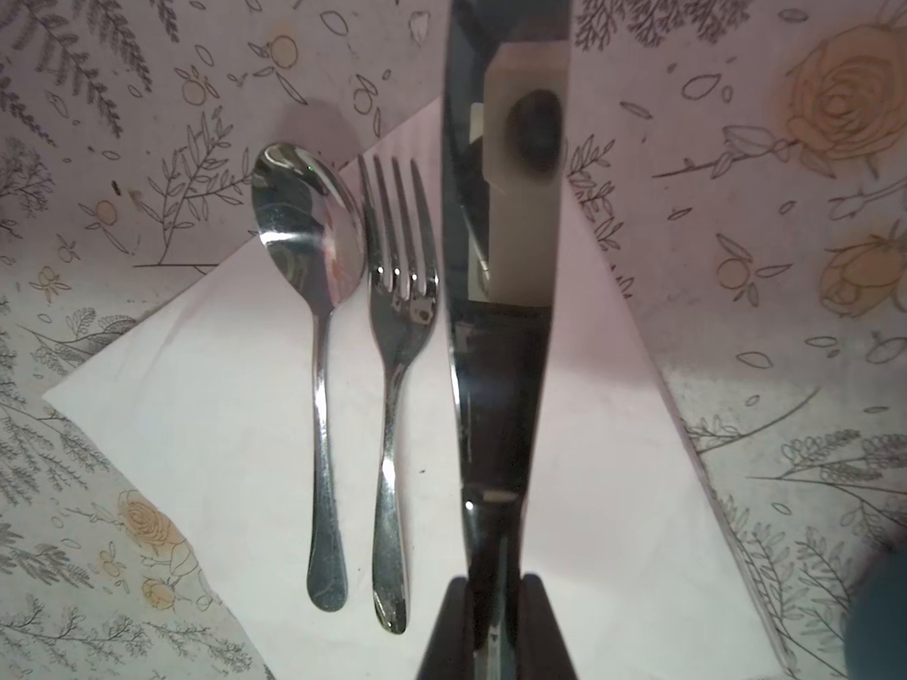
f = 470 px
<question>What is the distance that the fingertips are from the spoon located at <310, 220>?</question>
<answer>10.1 centimeters</answer>
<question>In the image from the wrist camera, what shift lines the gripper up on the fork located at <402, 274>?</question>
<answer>2.8 centimeters to the left, then 4.0 centimeters up</answer>
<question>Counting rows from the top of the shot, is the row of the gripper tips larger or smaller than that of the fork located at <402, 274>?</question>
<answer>larger</answer>
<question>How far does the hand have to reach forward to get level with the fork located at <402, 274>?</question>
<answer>7.5 centimeters</answer>
